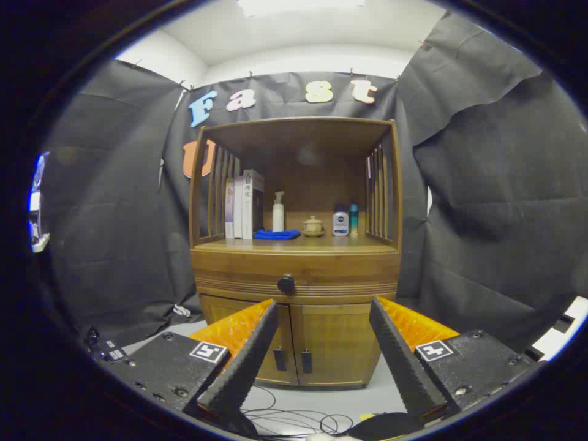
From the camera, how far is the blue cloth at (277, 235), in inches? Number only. 26.2
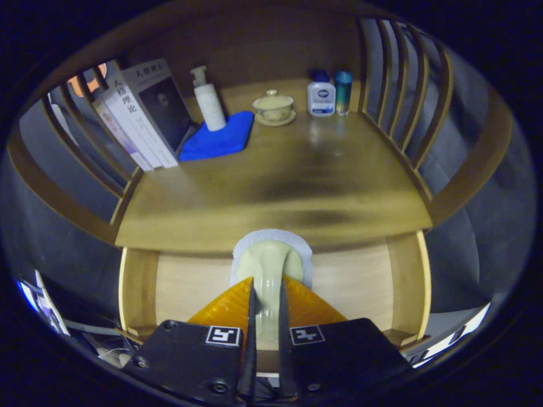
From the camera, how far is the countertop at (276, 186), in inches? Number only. 10.2
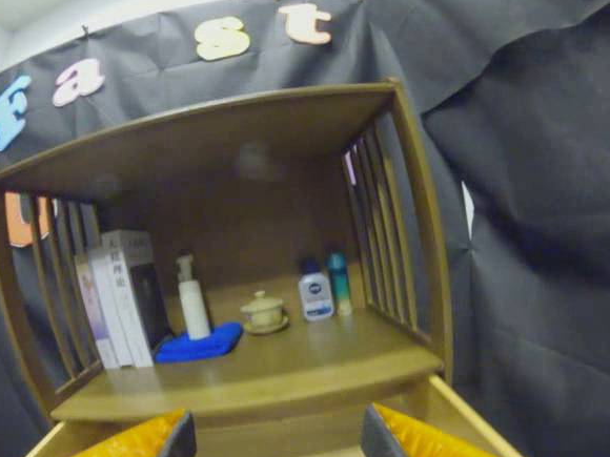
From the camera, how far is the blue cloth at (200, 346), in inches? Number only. 20.4
